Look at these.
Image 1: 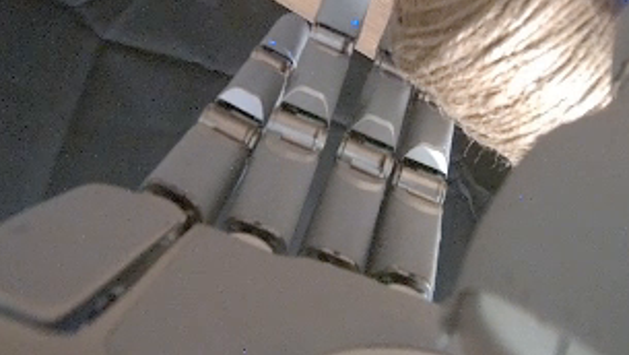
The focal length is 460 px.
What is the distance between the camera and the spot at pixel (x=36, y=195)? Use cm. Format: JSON {"estimate_cm": 40.4}
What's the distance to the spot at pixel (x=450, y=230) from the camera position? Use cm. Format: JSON {"estimate_cm": 52.9}
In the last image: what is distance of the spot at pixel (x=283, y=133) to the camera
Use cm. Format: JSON {"estimate_cm": 11.8}
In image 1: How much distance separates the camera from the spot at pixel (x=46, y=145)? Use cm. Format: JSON {"estimate_cm": 40.7}
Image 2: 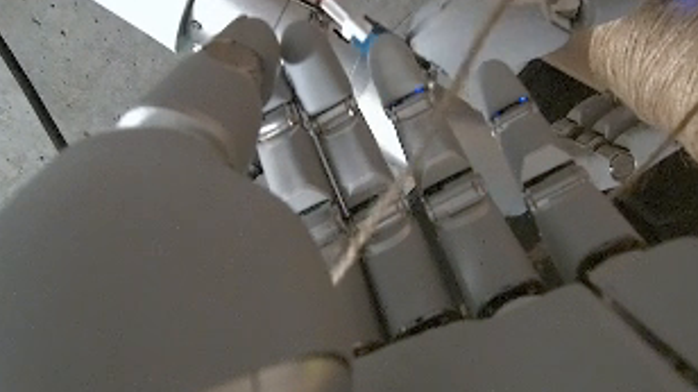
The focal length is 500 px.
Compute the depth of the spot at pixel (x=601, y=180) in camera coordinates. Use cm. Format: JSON {"estimate_cm": 23.9}
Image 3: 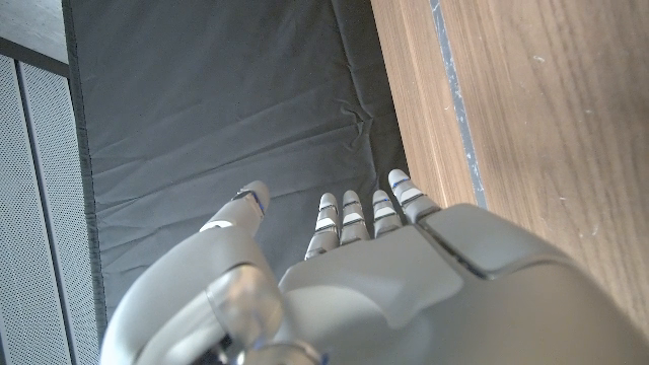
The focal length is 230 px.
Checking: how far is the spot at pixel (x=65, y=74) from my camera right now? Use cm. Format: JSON {"estimate_cm": 121.1}
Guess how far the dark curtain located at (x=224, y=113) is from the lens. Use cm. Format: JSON {"estimate_cm": 55.6}
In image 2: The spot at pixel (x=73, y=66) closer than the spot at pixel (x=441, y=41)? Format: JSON {"estimate": false}
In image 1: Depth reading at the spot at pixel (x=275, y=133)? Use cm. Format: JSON {"estimate_cm": 11.9}
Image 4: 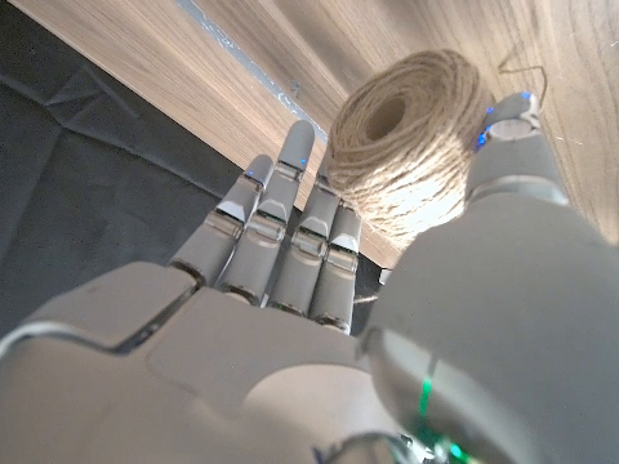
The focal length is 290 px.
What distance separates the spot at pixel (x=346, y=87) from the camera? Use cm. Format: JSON {"estimate_cm": 32.0}
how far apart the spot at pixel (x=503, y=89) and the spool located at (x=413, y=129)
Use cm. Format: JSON {"estimate_cm": 22.5}
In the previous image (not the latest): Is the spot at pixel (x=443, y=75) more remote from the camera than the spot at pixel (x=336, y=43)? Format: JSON {"estimate": false}
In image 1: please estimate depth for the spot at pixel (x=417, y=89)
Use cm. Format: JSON {"estimate_cm": 13.1}
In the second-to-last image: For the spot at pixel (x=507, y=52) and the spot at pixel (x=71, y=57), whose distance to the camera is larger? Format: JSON {"estimate": "spot at pixel (x=71, y=57)"}
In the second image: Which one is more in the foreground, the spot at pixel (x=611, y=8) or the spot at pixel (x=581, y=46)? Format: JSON {"estimate": "spot at pixel (x=611, y=8)"}
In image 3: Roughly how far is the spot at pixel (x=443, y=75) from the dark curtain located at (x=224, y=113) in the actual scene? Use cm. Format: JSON {"estimate_cm": 48.3}
